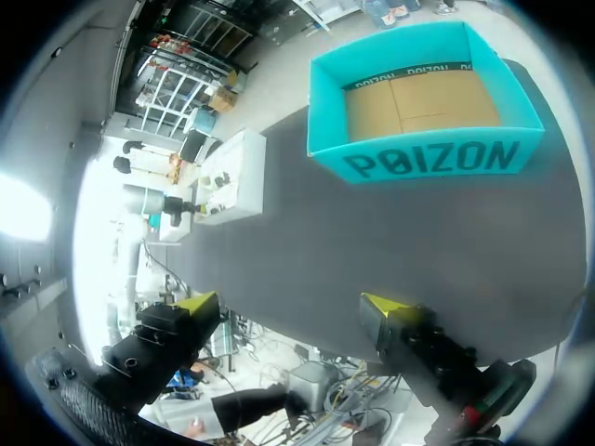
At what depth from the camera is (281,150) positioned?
0.607m

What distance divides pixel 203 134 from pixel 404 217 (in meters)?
1.724

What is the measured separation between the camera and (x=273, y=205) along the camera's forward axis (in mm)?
598

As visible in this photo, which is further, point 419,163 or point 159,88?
point 159,88

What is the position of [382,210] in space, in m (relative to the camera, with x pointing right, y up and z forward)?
(0.186, 0.028, 0.372)

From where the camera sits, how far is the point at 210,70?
239.7cm

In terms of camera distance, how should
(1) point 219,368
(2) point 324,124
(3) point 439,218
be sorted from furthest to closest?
(1) point 219,368 → (2) point 324,124 → (3) point 439,218

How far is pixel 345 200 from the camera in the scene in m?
0.434

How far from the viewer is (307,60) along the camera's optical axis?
1742 mm

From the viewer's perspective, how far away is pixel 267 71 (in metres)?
2.309

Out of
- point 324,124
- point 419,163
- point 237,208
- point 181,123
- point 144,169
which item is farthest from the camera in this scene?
point 181,123

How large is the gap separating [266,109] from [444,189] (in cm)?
233.4

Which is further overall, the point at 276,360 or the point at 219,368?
the point at 219,368

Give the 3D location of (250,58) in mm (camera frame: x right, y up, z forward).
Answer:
(-824, 3340, 2840)

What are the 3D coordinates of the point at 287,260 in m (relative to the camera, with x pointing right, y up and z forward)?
(-0.010, -0.100, 0.532)

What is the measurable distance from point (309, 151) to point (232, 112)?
3.167m

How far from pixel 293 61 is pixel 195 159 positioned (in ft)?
5.904

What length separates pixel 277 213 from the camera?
0.581 metres

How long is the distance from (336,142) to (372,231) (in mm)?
202

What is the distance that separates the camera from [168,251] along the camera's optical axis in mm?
1528

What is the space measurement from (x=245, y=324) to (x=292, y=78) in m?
2.812

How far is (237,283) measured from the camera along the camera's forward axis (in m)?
0.688

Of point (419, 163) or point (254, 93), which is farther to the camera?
point (254, 93)
